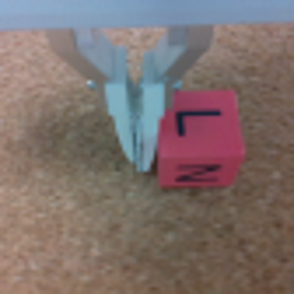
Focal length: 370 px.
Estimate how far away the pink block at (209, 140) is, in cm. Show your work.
True size ≈ 3.8 cm
Endpoints: (159, 140), (243, 140)
Size in the image = 243 − 159 = 84 px
Depth = focal length × true size / size in the image = 370 × 3.8 / 84 = 16.7 cm
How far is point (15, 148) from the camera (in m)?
0.20
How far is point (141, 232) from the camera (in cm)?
17.3
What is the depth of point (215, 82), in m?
0.21
